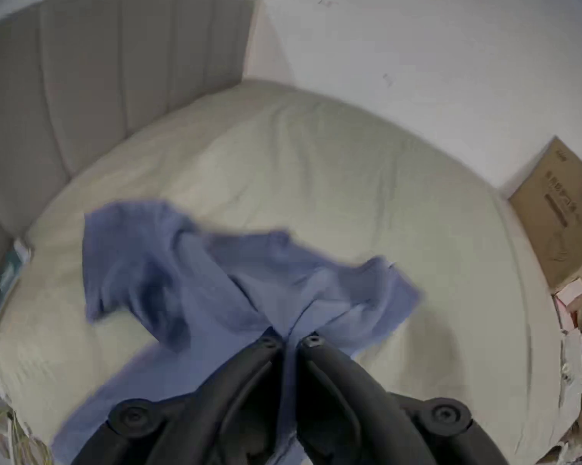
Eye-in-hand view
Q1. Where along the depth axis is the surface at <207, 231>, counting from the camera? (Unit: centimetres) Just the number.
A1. 25.7

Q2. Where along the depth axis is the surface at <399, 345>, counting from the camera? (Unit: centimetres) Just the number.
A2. 21.8

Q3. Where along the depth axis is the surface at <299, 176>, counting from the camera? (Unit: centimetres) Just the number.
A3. 36.6

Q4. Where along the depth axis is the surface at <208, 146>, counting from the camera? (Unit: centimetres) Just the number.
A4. 37.1

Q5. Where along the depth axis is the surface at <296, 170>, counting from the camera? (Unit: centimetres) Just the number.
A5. 37.5

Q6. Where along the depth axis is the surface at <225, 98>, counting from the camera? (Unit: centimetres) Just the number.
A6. 55.6

